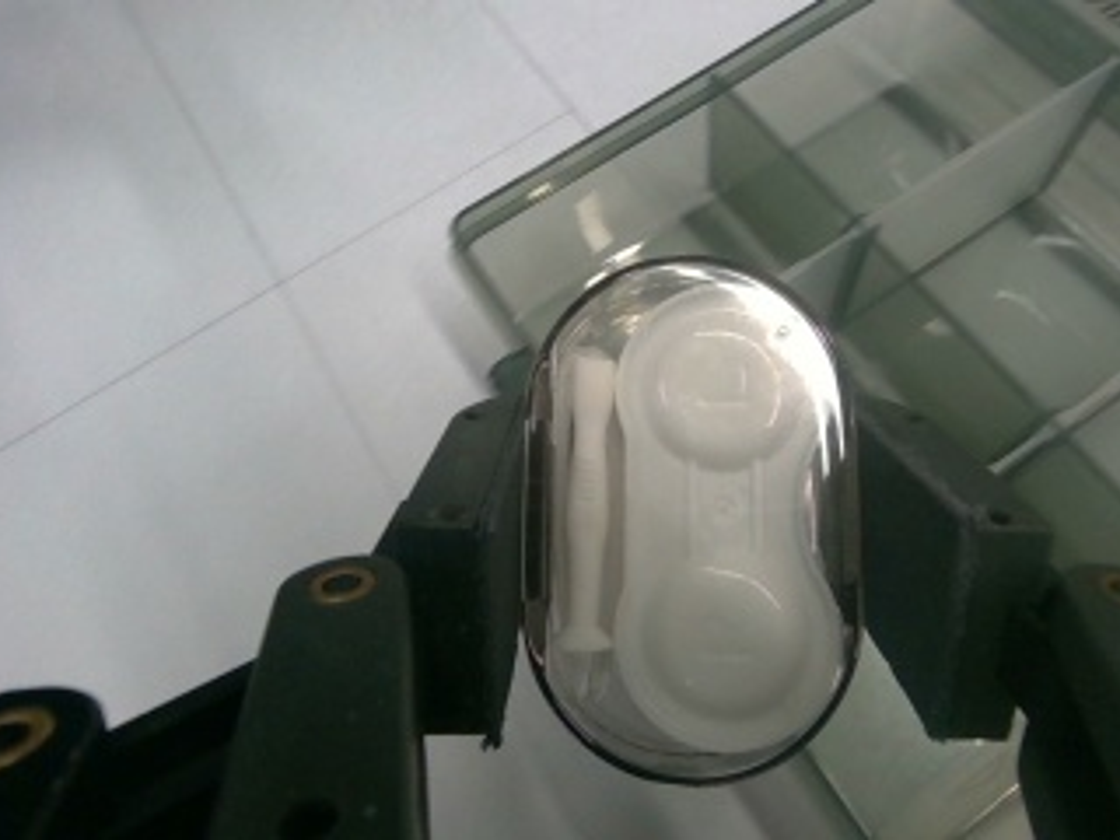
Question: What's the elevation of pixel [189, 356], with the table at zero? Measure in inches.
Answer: around 0.0 inches

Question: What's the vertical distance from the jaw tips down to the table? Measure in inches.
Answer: around 2.2 inches

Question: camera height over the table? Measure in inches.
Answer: around 6.5 inches

